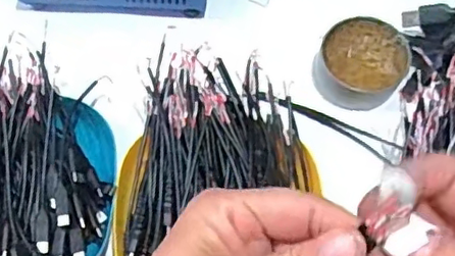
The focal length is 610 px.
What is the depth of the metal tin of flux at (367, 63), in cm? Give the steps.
Edge pixels: (312, 63), (411, 63)
Actual size ≈ 7.4 cm
Size in pixels = 411 − 312 = 99 px
Depth = focal length × actual size / size in pixels = 610 × 7.4 / 99 = 45.6 cm
